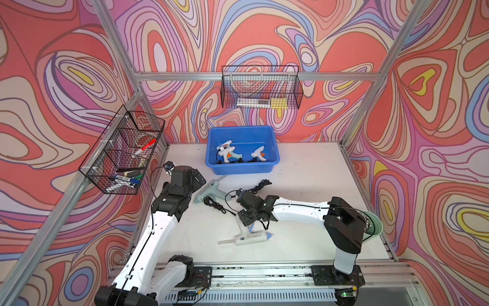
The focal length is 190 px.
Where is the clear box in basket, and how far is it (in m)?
(241, 103), 0.838 m
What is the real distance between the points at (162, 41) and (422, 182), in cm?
119.8
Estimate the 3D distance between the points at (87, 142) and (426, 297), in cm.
137.4
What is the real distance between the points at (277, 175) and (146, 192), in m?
0.74
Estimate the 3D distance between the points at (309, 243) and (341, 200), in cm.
42.9
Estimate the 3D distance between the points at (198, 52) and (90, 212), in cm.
78.1
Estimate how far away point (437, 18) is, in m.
0.66
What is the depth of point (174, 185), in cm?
56.9
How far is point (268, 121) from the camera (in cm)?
115.3
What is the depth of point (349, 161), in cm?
119.4
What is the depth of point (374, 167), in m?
0.98
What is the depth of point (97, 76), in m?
0.70
